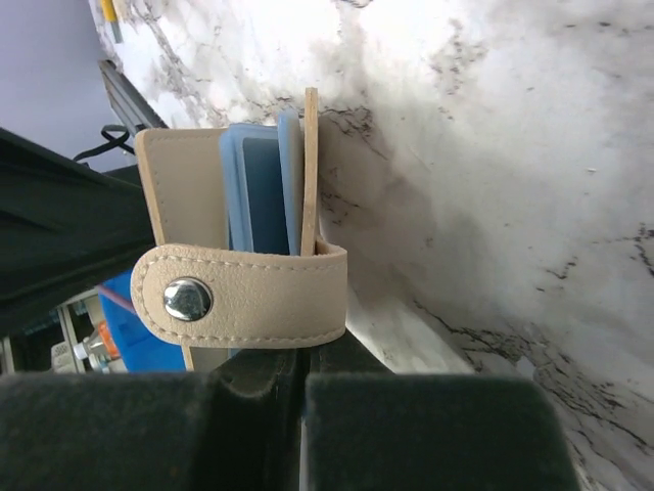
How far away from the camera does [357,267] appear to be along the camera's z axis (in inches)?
6.83

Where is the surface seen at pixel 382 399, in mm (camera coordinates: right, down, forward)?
(4, 12, 32)

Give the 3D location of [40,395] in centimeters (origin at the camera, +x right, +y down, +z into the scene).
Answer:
(-2.4, 1.2, 3.3)

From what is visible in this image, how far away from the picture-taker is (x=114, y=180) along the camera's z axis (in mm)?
135

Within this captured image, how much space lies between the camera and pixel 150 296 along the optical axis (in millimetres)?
81

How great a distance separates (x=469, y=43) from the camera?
9.3 cm

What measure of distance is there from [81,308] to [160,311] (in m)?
2.70

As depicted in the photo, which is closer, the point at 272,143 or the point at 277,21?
the point at 272,143

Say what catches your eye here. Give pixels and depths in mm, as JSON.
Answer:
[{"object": "holder", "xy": [245, 297], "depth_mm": 84}]

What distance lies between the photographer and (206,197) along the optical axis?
0.412 feet

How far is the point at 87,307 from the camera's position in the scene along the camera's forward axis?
7.691 ft

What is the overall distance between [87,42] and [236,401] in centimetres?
68.8

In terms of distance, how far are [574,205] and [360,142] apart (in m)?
0.07

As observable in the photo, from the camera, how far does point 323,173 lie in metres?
0.17

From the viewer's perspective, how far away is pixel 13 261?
4.26 inches

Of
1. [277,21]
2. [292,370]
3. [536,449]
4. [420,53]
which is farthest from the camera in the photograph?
[277,21]
